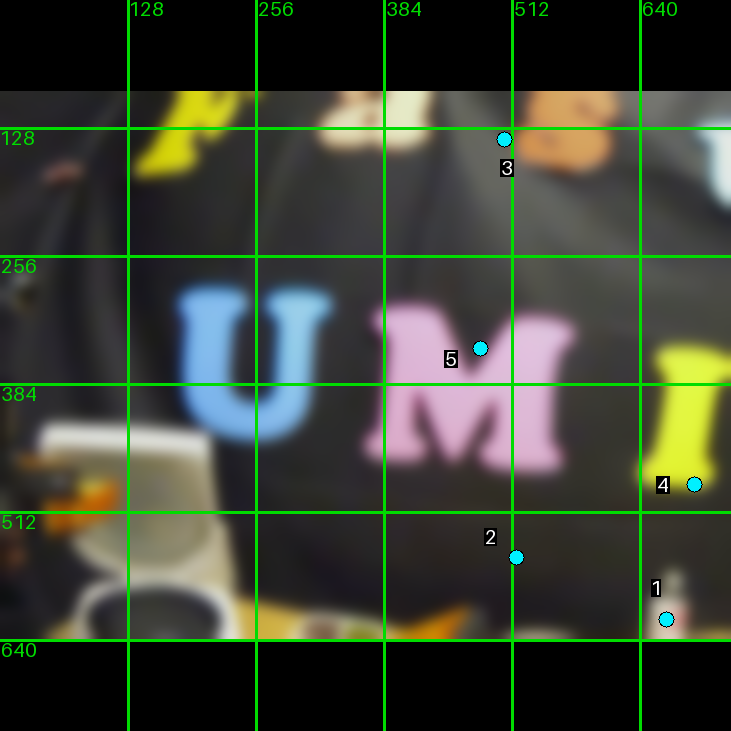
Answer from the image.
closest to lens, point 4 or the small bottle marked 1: the small bottle marked 1
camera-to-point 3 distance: 0.905 m
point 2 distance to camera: 0.823 m
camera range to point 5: 0.864 m
